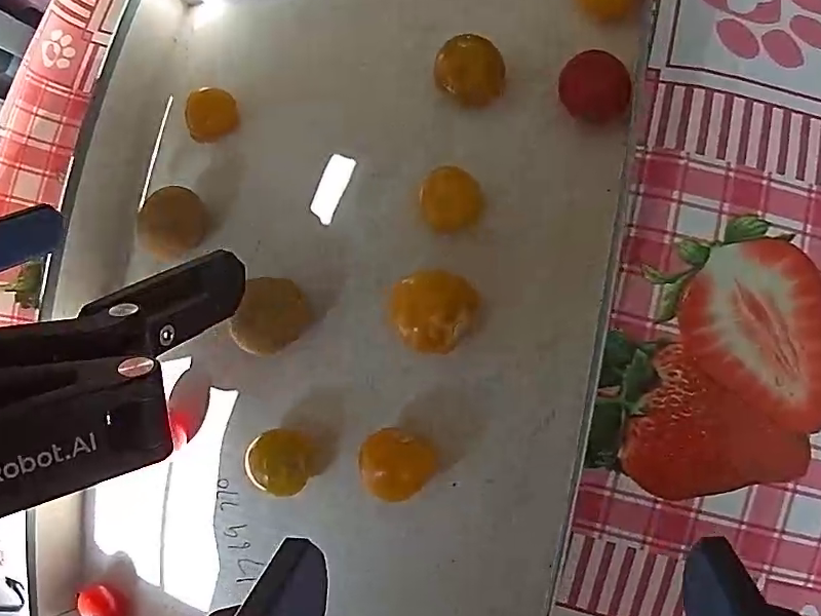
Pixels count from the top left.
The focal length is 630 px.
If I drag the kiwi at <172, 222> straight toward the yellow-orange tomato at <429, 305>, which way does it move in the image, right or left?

right

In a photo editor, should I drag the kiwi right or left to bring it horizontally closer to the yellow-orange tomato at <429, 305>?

right

